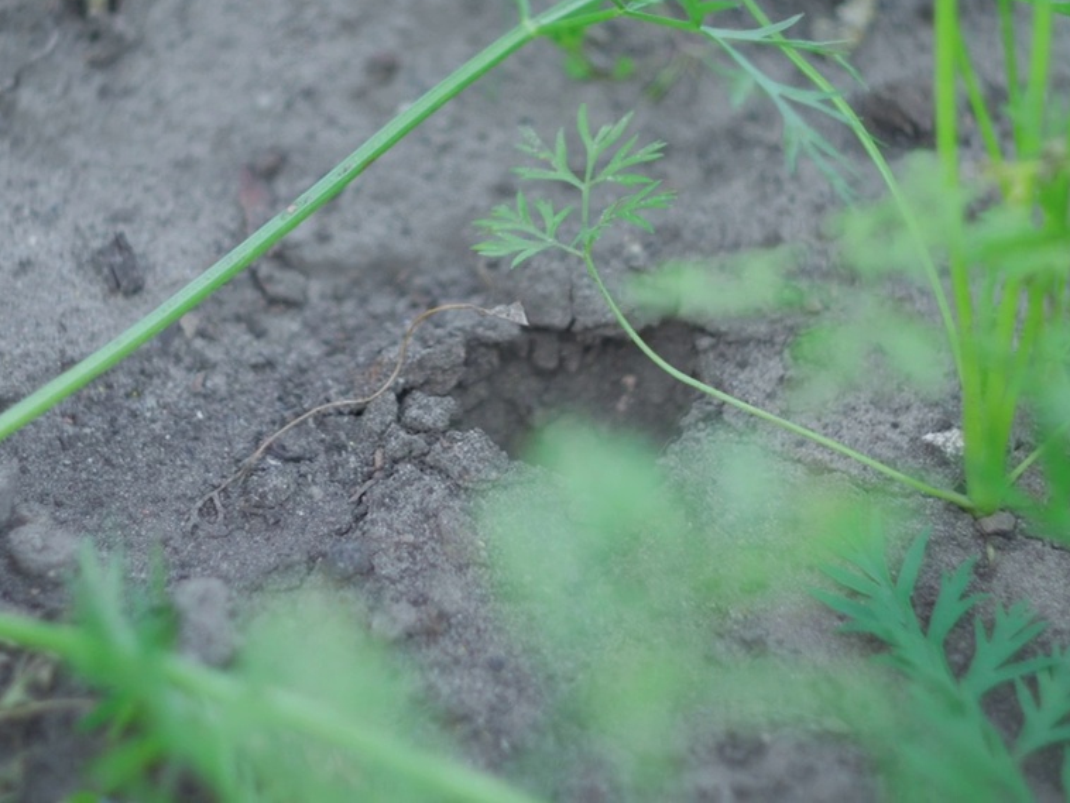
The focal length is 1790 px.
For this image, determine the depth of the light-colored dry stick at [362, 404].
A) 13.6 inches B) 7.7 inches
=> A) 13.6 inches
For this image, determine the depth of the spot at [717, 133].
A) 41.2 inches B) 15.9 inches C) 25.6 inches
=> B) 15.9 inches
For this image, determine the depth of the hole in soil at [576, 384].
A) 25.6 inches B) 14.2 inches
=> B) 14.2 inches
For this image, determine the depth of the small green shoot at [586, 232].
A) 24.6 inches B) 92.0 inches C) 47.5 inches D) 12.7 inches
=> D) 12.7 inches
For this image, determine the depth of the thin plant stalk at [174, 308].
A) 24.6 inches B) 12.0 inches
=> B) 12.0 inches
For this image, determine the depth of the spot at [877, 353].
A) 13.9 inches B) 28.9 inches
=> A) 13.9 inches
